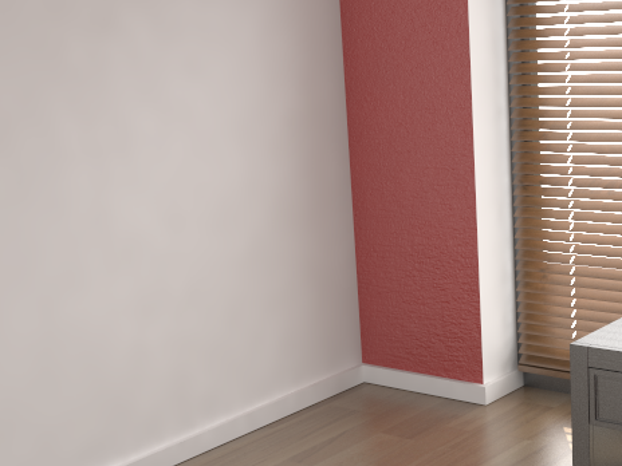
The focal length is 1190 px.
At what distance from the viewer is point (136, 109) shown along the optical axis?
3.28 m

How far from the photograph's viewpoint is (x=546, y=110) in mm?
3665

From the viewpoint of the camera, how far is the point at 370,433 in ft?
11.8

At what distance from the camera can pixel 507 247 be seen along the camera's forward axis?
383cm

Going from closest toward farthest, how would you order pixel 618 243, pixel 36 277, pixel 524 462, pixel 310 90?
pixel 36 277 → pixel 524 462 → pixel 618 243 → pixel 310 90

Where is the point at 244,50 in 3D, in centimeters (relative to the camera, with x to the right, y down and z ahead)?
(-20, -55, 357)

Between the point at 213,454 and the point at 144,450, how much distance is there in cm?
23

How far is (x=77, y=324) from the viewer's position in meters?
3.18

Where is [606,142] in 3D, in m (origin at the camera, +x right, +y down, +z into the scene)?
(0.90, -0.28, 3.60)

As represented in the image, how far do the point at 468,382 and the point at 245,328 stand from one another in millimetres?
748

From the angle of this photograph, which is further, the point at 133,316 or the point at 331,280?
the point at 331,280

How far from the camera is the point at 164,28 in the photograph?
3.33 meters

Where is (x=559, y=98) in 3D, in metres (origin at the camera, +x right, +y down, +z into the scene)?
(0.76, -0.41, 3.63)

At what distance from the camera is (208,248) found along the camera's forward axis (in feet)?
11.5

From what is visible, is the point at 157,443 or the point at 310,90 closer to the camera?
the point at 157,443

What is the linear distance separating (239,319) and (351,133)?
761mm

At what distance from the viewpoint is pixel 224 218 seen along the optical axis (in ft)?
11.7

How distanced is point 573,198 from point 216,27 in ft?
4.01

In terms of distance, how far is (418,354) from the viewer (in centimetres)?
393

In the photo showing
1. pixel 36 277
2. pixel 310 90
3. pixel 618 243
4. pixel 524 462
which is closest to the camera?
pixel 36 277

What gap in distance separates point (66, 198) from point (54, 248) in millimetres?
133

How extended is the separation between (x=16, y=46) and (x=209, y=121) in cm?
68

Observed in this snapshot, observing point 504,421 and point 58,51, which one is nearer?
point 58,51
